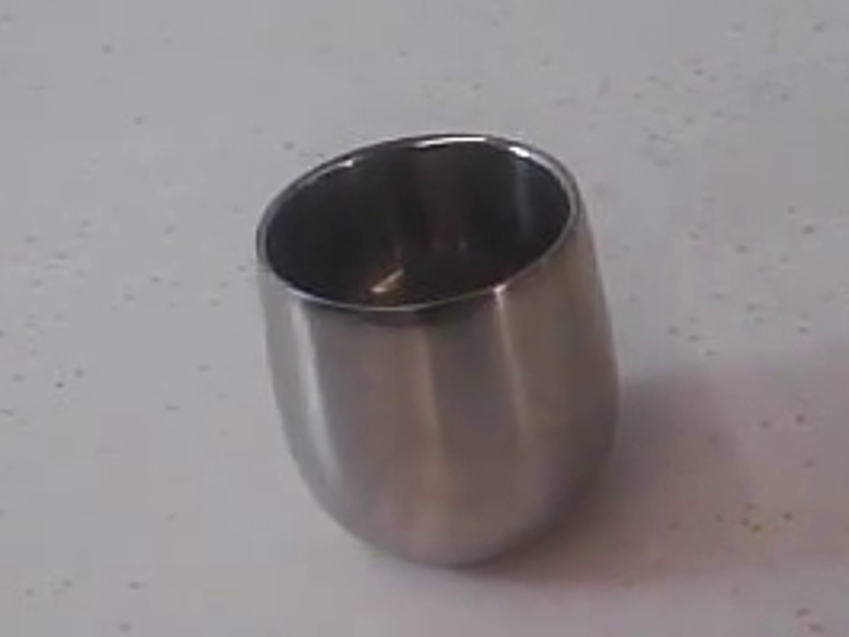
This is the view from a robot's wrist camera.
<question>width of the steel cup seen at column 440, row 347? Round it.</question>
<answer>approx. 7 cm</answer>
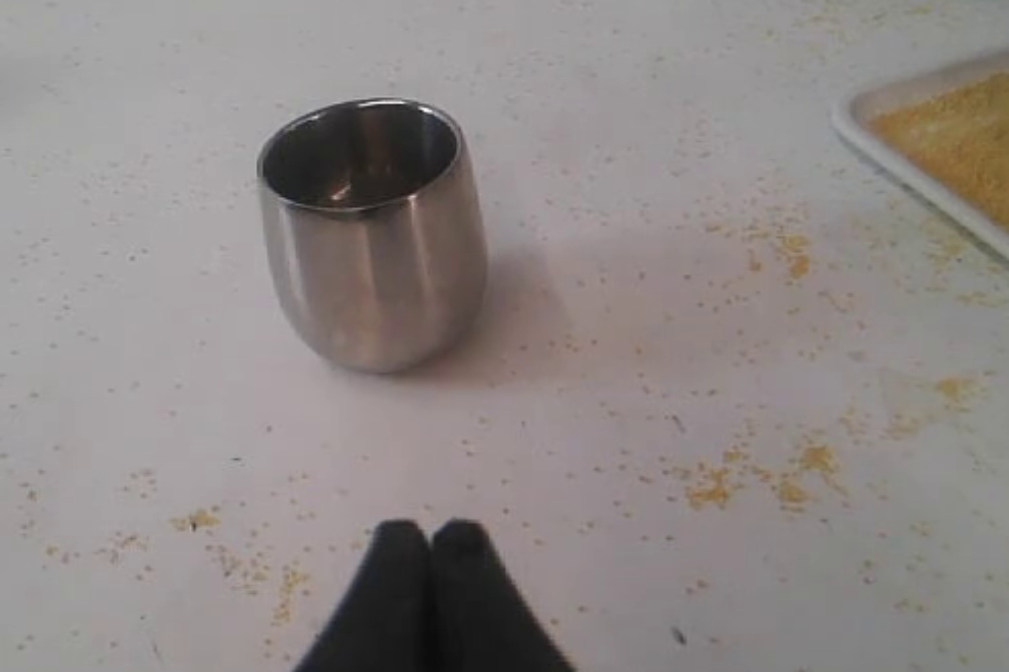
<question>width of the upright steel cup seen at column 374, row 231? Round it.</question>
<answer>approx. 7 cm</answer>
